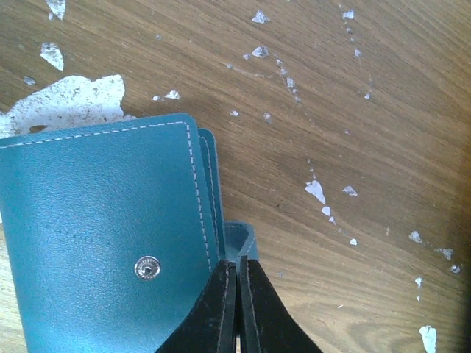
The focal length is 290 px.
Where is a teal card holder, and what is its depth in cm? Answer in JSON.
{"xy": [98, 198], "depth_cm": 9.6}
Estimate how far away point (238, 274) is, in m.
0.088
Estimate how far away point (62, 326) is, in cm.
9.9
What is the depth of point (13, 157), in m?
0.091
